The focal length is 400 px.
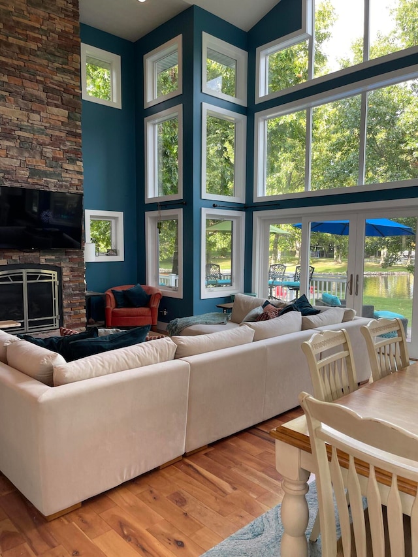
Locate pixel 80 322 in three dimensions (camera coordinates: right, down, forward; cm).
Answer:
(-207, 70, 648)

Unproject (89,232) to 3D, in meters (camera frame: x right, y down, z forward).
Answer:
(-2.10, -0.82, 7.13)

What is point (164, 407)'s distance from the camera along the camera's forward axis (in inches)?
97.4

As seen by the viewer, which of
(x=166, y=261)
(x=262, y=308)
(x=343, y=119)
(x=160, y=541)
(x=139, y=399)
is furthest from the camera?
(x=166, y=261)

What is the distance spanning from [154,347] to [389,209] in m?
4.16

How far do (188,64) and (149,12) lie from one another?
43.7 inches

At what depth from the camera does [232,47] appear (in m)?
6.82

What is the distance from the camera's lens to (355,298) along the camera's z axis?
5.82 metres

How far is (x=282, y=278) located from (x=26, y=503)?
17.8ft

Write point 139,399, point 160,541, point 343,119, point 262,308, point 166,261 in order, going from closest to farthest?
point 160,541, point 139,399, point 262,308, point 343,119, point 166,261

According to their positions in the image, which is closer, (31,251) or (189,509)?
(189,509)

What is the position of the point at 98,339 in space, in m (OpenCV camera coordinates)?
(-0.70, 0.39, 2.57)

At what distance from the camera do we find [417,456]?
0.91 meters

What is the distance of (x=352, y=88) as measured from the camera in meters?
5.64

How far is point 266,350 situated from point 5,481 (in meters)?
1.91

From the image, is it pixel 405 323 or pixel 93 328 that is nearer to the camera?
pixel 93 328

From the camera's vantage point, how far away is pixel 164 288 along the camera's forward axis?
7445 mm

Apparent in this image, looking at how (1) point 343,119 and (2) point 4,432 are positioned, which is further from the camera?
(1) point 343,119

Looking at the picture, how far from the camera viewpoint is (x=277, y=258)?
7043 mm

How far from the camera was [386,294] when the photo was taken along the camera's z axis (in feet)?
18.0

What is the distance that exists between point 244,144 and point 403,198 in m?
3.07

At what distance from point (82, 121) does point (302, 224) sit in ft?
13.4

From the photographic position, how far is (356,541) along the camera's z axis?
112cm
